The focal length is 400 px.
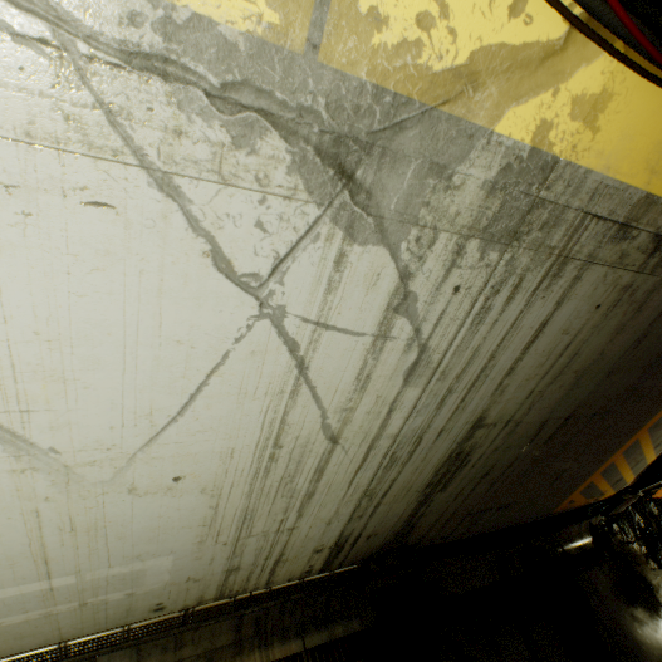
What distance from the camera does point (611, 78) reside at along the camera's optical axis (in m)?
1.74

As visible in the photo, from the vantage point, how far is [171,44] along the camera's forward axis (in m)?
1.25

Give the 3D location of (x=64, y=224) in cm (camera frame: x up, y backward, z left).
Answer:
(37, -148, 92)

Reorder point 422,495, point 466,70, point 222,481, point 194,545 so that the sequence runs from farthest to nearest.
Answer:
point 422,495 > point 194,545 > point 222,481 > point 466,70

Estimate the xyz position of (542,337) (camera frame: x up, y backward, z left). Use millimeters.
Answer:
(-48, -2855, -1557)

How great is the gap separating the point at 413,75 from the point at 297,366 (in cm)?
147

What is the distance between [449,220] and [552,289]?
1.08 meters

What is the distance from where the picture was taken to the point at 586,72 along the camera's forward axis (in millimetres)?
1688

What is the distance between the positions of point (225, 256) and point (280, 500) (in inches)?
84.0

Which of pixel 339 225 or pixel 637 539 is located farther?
pixel 637 539

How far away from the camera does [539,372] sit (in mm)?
3161

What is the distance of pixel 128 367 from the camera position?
6.33 feet

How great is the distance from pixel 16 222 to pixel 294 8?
45.3 inches

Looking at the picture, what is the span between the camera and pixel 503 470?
422 centimetres

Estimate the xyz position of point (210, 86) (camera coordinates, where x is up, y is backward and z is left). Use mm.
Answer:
(792, -1345, 386)

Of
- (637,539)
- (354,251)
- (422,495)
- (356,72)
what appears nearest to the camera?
(356,72)

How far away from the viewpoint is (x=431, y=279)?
216 centimetres

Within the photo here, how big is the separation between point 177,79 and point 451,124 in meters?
1.05

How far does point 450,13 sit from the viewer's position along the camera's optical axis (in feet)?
4.62

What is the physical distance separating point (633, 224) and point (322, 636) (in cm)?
523

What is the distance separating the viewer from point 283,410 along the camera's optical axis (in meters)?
2.46

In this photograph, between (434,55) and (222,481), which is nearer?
(434,55)

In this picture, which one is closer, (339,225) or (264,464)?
(339,225)
